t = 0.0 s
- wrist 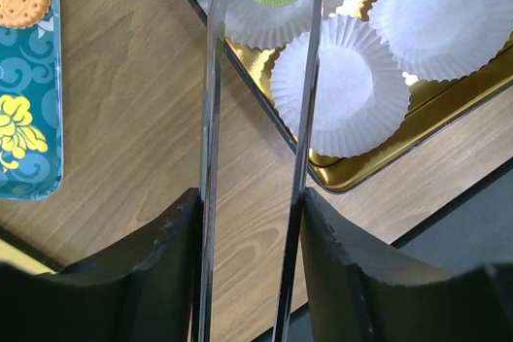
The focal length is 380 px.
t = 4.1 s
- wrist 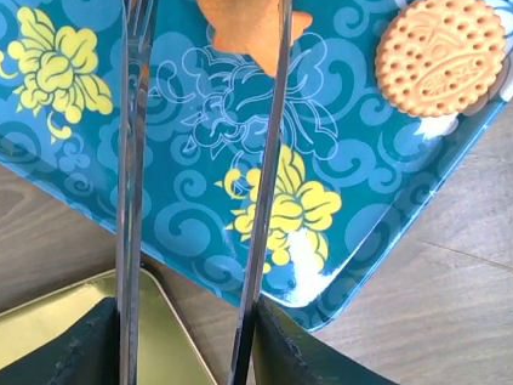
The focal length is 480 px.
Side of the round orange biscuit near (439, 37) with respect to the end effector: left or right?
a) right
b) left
a)

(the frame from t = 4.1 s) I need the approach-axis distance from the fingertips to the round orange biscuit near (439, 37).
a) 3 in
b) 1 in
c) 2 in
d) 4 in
d)

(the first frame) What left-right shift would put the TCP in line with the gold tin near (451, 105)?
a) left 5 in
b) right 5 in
b)

